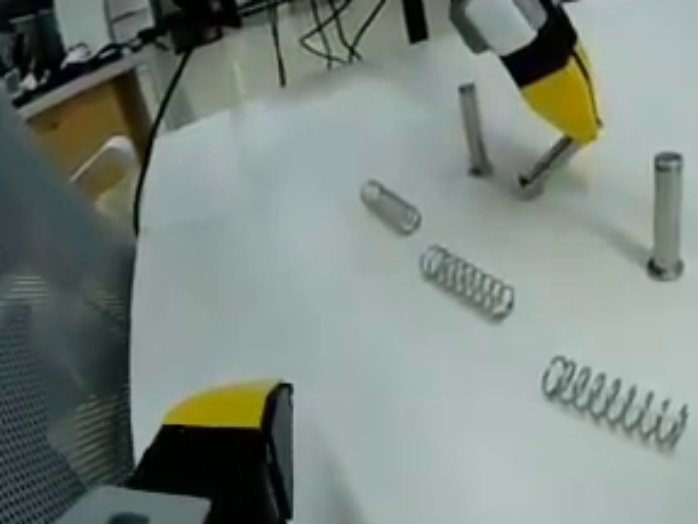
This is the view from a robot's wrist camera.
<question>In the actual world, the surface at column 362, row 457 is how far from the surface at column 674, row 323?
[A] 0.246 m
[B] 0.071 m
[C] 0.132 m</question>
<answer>C</answer>
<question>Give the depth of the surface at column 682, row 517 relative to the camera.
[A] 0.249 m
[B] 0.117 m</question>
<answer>B</answer>
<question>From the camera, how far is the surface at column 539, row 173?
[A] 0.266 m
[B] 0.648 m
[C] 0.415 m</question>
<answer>A</answer>
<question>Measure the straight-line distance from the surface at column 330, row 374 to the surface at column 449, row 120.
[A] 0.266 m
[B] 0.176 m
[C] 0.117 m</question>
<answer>A</answer>
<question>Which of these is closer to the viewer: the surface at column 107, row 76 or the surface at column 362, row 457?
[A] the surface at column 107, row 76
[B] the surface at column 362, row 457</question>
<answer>B</answer>
